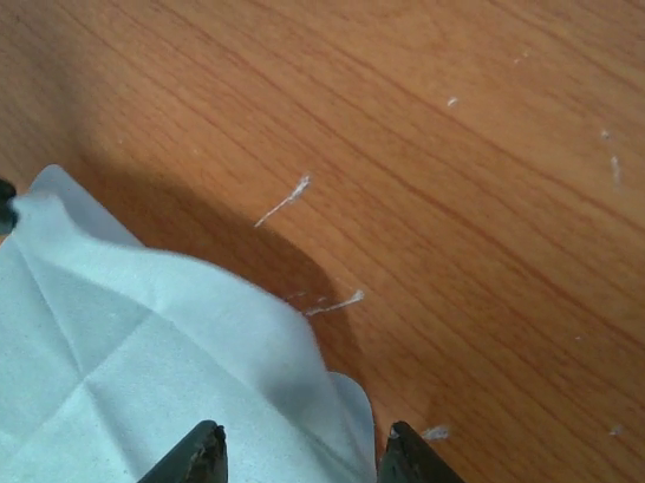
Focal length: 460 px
**Sideways, where's the light blue cloth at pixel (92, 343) compared to the fingertips?**
65 mm to the left

**Give the along-axis distance from the fingertip plane to the light blue cloth.**
46 mm

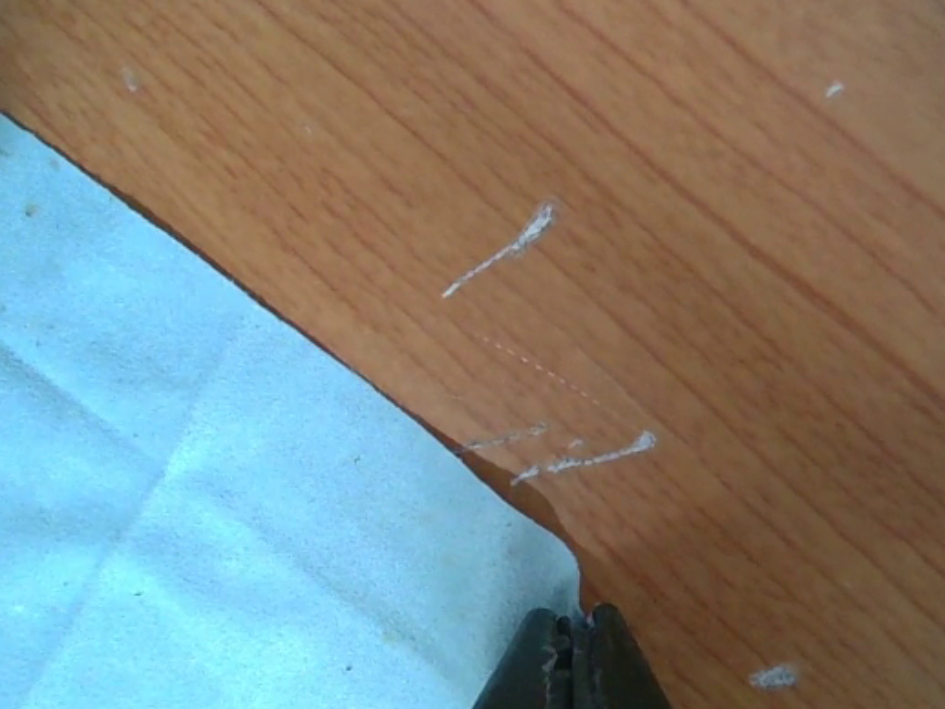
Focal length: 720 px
**Sideways, where's the light blue cloth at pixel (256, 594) compared to the fingertips?**
47 mm to the left

**Give the along-axis distance from the fingertip plane to the light blue cloth.**
9 mm

